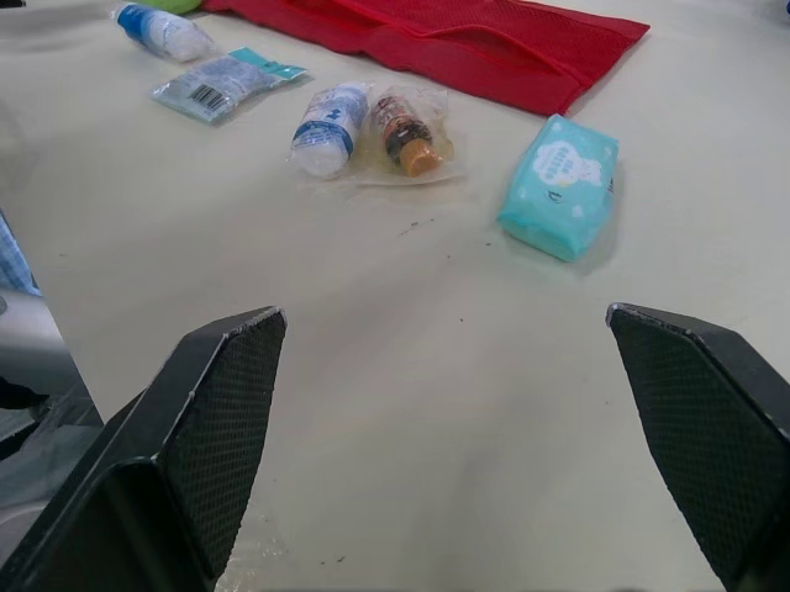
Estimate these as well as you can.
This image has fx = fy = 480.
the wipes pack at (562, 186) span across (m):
0.05
